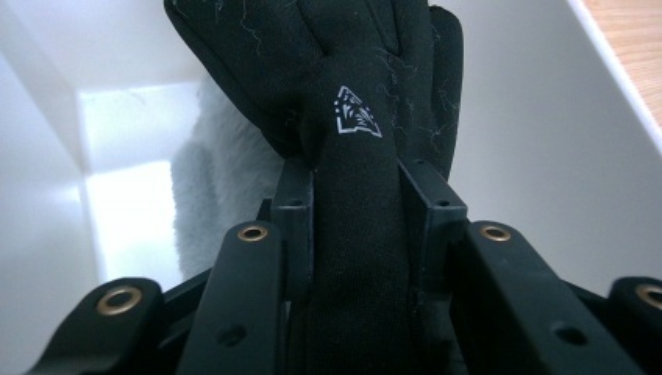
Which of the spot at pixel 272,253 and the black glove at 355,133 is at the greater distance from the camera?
The black glove at 355,133 is deeper.
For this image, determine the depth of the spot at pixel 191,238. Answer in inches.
About 8.0 in from the camera.
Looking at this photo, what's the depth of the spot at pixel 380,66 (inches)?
The depth is 4.0 in.
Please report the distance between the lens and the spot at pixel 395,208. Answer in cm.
Its depth is about 9.0 cm.
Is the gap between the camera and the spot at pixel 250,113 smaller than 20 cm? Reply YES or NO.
YES
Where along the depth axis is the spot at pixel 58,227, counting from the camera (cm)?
Approximately 17.6 cm.
